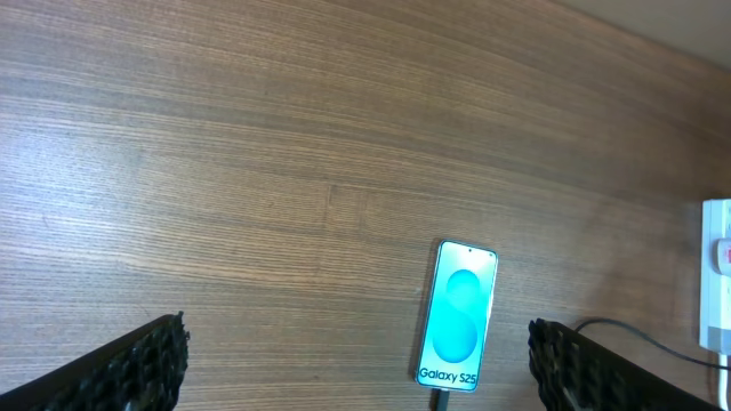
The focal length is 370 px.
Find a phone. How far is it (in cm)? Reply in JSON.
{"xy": [465, 267], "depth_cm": 38.9}
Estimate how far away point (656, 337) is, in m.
0.474
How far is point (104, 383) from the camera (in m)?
0.067
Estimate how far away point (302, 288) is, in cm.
34.5
